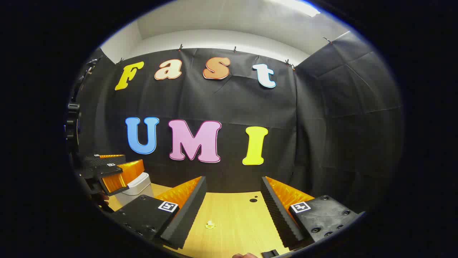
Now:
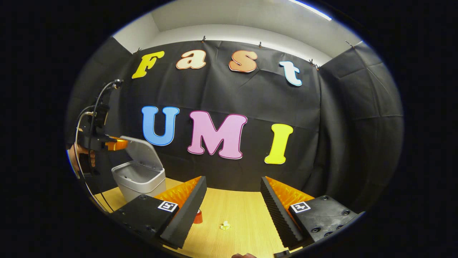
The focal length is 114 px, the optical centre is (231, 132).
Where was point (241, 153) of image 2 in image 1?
[219, 156]
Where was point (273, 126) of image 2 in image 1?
[247, 129]
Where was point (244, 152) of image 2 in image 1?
[221, 155]
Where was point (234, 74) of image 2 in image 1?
[207, 82]
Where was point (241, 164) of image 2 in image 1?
[220, 167]
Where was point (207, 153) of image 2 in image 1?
[187, 159]
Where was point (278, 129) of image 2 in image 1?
[252, 132]
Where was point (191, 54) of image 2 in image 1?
[168, 64]
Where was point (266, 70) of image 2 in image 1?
[238, 75]
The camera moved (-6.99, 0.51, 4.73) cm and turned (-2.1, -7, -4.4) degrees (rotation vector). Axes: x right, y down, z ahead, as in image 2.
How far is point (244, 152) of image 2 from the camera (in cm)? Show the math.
In image 1: (221, 155)
Lens distortion: small
Corrected for the turn = (221, 155) rotated by (2.1, 7, 4.4) degrees = (233, 150)
Parallax in x = 233 - 244 = -11 px
Pixels from centre = 233 - 231 = 2 px
Depth = (focal length * move right - pixels from centre * move ahead) / parallax = (114 * (-6.99) - 2 * 4.73) / (-11) = (-796.86 - 9.46) / (-11) = -806.32 / (-11) = 73.3 cm
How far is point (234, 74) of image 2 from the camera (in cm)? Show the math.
In image 1: (207, 82)
Lens distortion: too large to triangulate
Depth ≈ 74.0 cm
